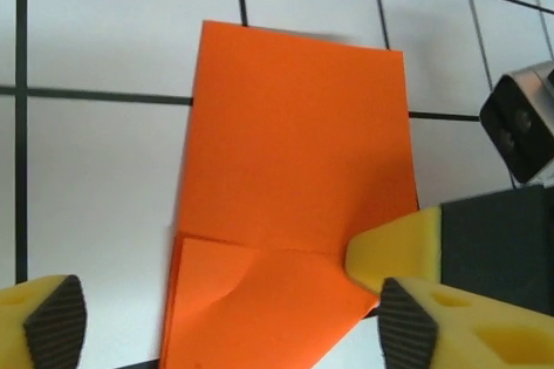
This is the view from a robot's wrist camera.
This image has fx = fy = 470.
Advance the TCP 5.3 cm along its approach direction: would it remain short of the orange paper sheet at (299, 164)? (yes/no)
Yes

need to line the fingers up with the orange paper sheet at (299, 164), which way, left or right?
Right

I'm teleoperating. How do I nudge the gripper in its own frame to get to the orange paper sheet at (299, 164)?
Right 3.2 cm, then down 3.7 cm, then forward 11.6 cm

